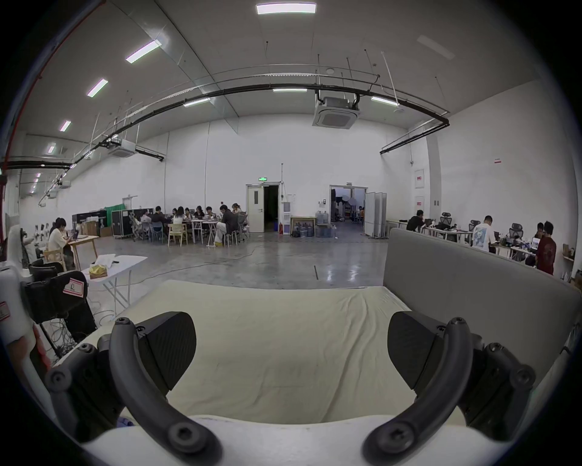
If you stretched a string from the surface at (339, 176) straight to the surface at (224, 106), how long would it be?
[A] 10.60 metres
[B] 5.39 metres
[B] 5.39 metres

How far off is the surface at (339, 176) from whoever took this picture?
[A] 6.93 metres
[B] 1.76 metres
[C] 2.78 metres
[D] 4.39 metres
[A] 6.93 metres

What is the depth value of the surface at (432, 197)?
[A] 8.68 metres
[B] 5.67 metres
[B] 5.67 metres

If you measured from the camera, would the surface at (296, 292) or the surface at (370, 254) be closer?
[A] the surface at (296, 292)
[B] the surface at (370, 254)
[A] the surface at (296, 292)

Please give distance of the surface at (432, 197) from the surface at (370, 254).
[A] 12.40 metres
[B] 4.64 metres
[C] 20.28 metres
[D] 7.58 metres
[B] 4.64 metres

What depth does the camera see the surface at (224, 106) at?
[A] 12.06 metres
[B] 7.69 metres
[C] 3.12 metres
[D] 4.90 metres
[D] 4.90 metres

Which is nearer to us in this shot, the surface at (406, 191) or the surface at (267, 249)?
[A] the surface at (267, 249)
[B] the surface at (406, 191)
[A] the surface at (267, 249)

